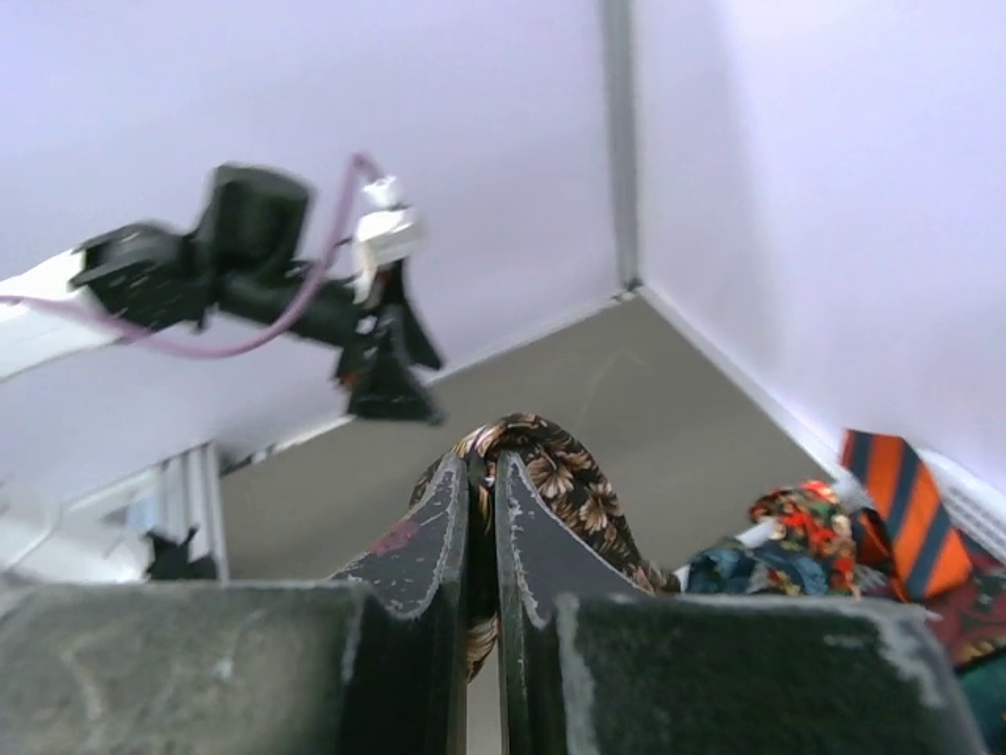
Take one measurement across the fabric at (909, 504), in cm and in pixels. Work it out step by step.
Actual size: about 7.9 cm
Edge pixels: (863, 526), (937, 492)
Apparent size = sqrt((937 - 863)^2 + (526 - 492)^2) = 81 px
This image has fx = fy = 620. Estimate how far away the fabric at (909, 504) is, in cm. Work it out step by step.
Depth = focal length * actual size / apparent size = 620 * 7.9 / 81 = 60.5 cm
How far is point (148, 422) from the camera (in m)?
0.882
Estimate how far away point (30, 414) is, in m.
0.805
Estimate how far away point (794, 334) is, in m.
0.732
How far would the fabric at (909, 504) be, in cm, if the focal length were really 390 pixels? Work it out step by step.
Depth = focal length * actual size / apparent size = 390 * 7.9 / 81 = 38.0 cm
